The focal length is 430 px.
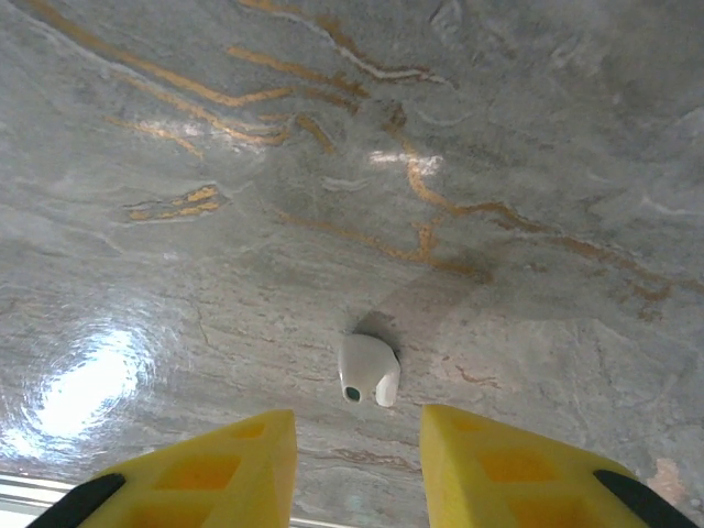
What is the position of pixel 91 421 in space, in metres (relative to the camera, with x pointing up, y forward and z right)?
(-0.063, 0.171, -0.105)

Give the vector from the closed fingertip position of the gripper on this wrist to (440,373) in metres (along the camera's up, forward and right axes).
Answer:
(0.005, 0.027, 0.023)

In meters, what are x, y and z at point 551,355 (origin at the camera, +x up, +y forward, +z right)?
(-0.023, 0.109, 0.051)

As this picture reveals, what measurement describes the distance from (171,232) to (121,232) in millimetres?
12

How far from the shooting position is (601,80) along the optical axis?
64mm

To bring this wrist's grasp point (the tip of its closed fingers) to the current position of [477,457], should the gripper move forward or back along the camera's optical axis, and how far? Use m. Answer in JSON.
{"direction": "back", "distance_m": 0.025}

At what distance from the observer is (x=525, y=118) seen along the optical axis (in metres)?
0.069

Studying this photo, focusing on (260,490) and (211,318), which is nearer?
(260,490)

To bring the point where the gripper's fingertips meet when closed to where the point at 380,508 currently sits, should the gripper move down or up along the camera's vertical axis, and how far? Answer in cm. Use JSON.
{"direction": "down", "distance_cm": 8.1}

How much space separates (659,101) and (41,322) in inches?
6.21

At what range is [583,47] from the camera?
0.200 feet

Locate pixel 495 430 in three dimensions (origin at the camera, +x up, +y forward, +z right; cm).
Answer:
(-3.0, 7.6, 2.5)

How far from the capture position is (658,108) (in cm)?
6.5

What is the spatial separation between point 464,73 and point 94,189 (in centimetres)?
7.6

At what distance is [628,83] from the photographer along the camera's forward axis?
0.208 ft

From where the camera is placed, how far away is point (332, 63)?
6.6 centimetres

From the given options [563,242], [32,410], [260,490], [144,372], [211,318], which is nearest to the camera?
[260,490]

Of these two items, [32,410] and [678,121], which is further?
[32,410]

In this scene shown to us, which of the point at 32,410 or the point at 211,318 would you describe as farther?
the point at 32,410

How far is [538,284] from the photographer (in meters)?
0.093

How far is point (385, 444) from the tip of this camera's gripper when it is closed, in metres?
0.069

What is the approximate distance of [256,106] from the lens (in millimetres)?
73

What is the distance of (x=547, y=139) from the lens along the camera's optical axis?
71 mm

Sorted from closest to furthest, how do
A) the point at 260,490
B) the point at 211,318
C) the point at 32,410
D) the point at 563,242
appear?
1. the point at 260,490
2. the point at 563,242
3. the point at 211,318
4. the point at 32,410

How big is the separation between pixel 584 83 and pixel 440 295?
0.051 meters

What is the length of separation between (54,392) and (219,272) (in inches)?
4.17

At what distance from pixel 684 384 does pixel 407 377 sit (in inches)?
2.85
